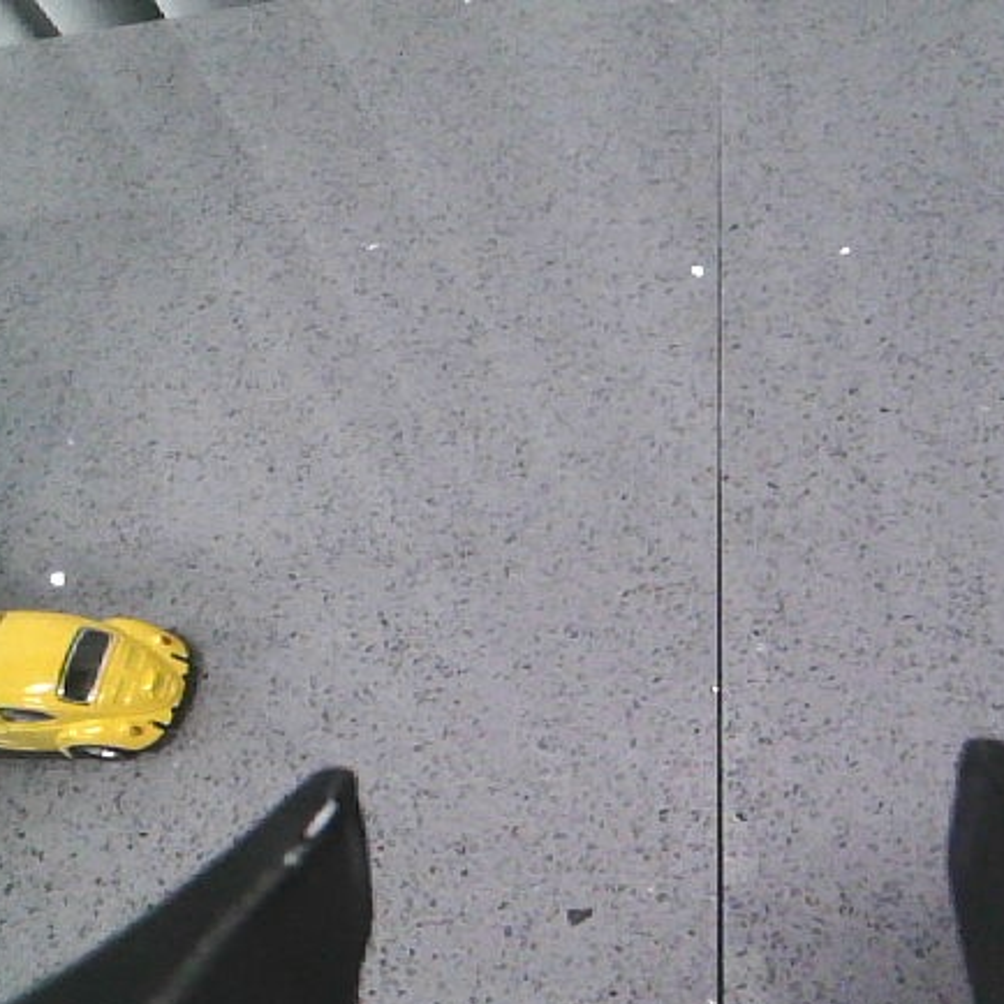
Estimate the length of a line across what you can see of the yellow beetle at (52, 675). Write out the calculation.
True size ≈ 4.5 cm
Endpoints: (52, 614), (52, 750)
Size in pixels = 750 − 614 = 136 px
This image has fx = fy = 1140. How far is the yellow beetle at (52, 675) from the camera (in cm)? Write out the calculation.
Distance = focal length × true size ÷ size in pixels = 1140 × 4.5 ÷ 136 = 37.7 cm
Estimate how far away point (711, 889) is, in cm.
33.2
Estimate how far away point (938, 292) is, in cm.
43.3
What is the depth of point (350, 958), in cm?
10.5
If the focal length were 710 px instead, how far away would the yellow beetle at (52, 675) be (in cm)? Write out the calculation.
Distance = focal length × true size ÷ size in pixels = 710 × 4.5 ÷ 136 = 23.5 cm
